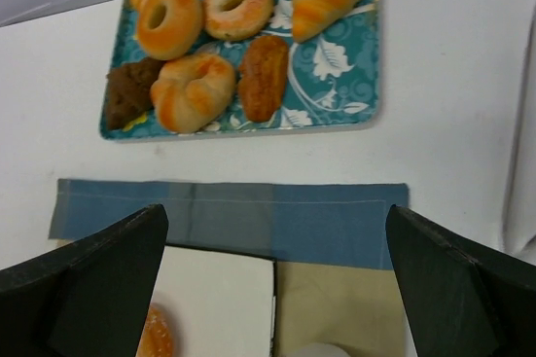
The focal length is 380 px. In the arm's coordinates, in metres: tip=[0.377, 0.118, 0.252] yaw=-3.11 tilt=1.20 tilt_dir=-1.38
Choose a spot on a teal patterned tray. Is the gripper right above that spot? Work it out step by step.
Teal patterned tray: at (332, 89)
Spot straight below the gripper: (373, 253)
Offset right in the image ≈ -0.030 m
Offset up in the image ≈ 0.175 m
Image right, in the arm's axes = (cos(yaw), sin(yaw)) = (cos(-3.11), sin(-3.11)) = (-1.000, -0.032)
Image up, in the arm's axes = (-sin(yaw), cos(yaw)) = (0.032, -1.000)
Move = offset right * image right + offset up * image up = -0.030 * (-1.000, -0.032) + 0.175 * (0.032, -1.000) = (0.036, -0.174) m
Goal = tip + move = (0.377, 0.118) + (0.036, -0.174) = (0.413, -0.056) m
Length of the move = sqrt(0.036^2 + (-0.174)^2) = 0.178 m
Lined up (within 0.02 m)? 0.178 >= 0.02, so no
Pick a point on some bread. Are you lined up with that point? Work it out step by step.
Bread: at (263, 68)
Spot straight below the gripper: (373, 253)
Offset right in the image ≈ -0.101 m
Offset up in the image ≈ 0.201 m
Image right, in the arm's axes = (cos(yaw), sin(yaw)) = (cos(-3.11), sin(-3.11)) = (-1.000, -0.032)
Image up, in the arm's axes = (-sin(yaw), cos(yaw)) = (0.032, -1.000)
Move = offset right * image right + offset up * image up = -0.101 * (-1.000, -0.032) + 0.201 * (0.032, -1.000) = (0.107, -0.198) m
Goal = tip + move = (0.377, 0.118) + (0.107, -0.198) = (0.484, -0.080) m
Length of the move = sqrt(0.107^2 + (-0.198)^2) = 0.225 m
Lined up (within 0.02 m)? 0.225 >= 0.02, so no
